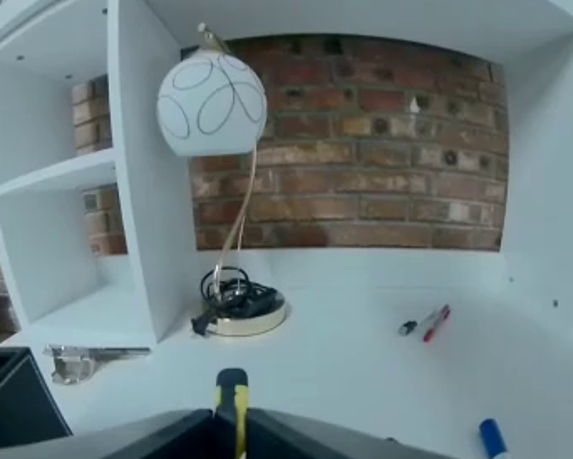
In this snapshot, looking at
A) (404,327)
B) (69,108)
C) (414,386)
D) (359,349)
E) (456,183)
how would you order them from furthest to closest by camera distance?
(456,183) → (69,108) → (404,327) → (359,349) → (414,386)

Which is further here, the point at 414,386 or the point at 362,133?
the point at 362,133

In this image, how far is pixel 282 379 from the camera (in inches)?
9.40

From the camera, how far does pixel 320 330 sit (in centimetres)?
34.5

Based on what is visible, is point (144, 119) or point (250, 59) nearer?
point (144, 119)

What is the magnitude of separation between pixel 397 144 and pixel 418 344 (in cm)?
42.3

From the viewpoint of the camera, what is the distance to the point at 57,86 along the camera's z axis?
385mm

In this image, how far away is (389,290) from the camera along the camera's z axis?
1.635 ft

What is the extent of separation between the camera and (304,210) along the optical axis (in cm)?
57.6

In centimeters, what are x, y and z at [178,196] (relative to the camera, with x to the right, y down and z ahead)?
(-18.2, -6.1, 41.2)

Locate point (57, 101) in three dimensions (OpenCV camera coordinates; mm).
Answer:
(-454, -304, 390)

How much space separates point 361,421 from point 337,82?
59.8 centimetres

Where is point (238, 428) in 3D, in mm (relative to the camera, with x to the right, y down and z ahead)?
(-17, 82, 83)

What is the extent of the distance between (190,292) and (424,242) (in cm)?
54.0

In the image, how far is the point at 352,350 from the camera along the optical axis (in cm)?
29.6

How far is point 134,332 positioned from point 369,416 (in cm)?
32.2

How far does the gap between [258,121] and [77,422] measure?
37.2cm

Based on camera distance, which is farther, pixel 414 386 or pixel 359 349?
pixel 359 349

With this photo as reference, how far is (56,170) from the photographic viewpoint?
0.250m

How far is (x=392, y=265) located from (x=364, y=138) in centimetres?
27.5

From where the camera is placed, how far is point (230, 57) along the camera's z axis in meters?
0.267

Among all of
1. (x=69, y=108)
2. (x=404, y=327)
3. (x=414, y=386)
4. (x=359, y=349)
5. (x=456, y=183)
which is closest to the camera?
(x=414, y=386)

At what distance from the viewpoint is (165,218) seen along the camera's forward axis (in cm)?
35.0
